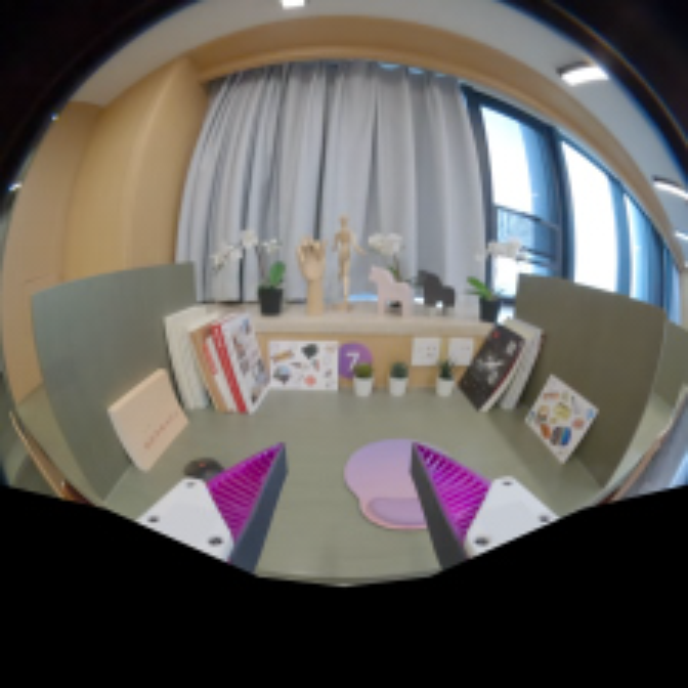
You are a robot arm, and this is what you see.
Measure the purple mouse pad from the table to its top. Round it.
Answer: 2 cm.
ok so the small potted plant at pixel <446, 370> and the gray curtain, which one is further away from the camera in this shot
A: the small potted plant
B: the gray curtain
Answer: B
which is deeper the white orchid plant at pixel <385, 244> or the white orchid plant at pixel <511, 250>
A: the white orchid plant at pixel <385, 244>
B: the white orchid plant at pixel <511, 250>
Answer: A
